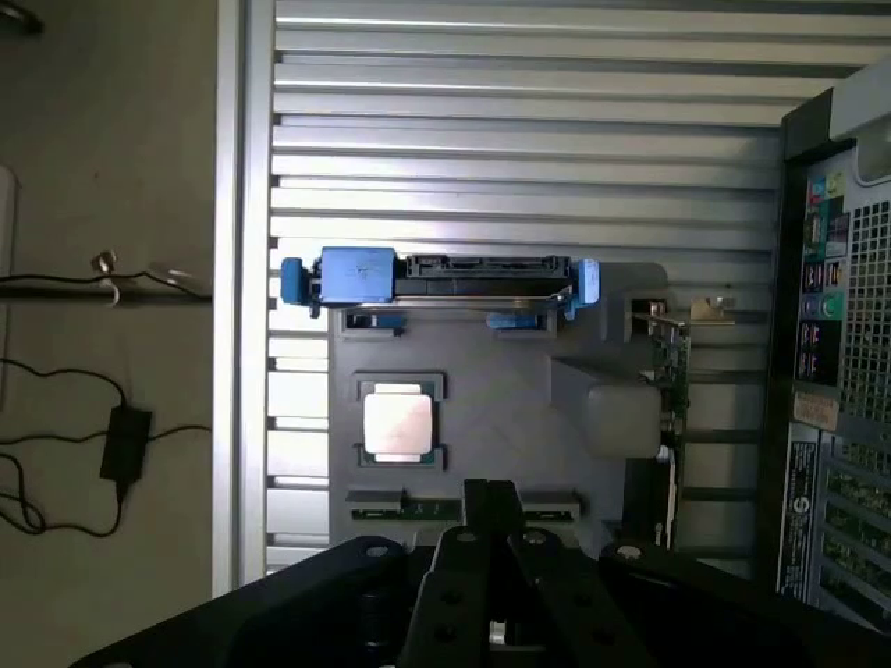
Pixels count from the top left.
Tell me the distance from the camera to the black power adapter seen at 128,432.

47.5 inches.

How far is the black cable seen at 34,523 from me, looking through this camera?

48.7 inches.

